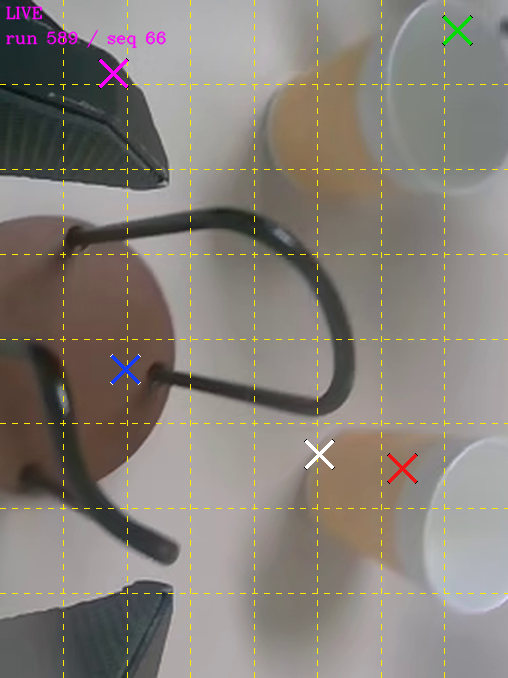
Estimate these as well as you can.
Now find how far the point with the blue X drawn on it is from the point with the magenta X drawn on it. 23.5 cm.
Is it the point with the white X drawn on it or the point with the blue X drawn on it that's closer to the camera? The point with the blue X drawn on it.
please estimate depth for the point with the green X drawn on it 28.8 cm.
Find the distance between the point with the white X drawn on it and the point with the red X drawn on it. 5.4 cm.
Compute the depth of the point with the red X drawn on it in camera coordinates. 31.9 cm.
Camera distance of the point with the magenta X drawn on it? 7.8 cm.
